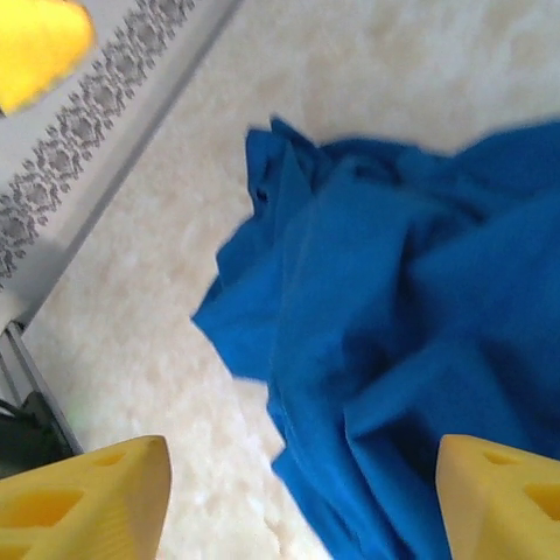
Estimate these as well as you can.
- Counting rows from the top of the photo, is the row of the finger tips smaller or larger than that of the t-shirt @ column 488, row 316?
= larger
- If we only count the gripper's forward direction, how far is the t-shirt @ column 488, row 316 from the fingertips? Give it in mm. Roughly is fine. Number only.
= 89
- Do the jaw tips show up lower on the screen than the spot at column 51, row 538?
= no
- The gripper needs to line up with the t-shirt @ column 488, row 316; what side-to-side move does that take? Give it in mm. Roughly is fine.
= 74 to the right
